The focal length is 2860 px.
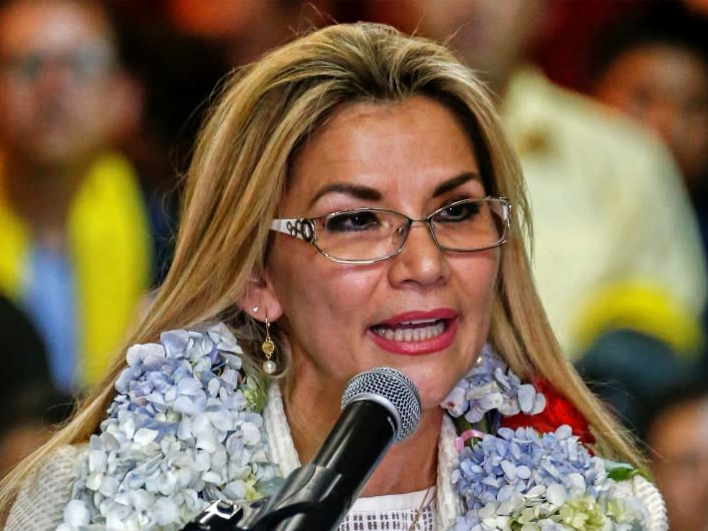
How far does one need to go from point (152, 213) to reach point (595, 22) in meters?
2.00

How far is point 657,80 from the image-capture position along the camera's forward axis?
10.3m

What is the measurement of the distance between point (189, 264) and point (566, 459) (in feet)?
2.70

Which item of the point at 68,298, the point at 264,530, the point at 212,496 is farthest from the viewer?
the point at 68,298

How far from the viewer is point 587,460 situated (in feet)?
17.7

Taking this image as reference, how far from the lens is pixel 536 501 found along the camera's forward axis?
5.28m

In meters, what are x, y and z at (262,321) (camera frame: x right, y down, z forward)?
(-0.18, 0.11, 5.71)

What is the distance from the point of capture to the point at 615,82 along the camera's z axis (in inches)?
404

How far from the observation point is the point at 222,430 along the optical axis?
17.0ft

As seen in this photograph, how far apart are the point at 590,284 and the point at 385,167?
422 centimetres

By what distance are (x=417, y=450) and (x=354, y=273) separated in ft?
1.97

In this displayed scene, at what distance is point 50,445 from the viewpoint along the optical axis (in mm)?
5453

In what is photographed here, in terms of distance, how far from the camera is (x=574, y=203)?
9.53 m

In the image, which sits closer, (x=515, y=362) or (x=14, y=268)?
(x=515, y=362)

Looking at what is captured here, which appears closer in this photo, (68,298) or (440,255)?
(440,255)

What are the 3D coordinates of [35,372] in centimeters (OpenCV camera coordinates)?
(-101, 34, 902)

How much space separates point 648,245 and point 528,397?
4.14 m

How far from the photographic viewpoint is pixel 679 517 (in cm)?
871

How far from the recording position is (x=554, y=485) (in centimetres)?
527

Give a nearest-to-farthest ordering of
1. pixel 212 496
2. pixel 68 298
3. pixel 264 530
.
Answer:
pixel 264 530, pixel 212 496, pixel 68 298

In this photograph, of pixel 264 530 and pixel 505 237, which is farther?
pixel 505 237

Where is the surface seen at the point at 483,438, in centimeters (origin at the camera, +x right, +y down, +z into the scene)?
(25, 34, 562)

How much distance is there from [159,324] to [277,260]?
10.2 inches
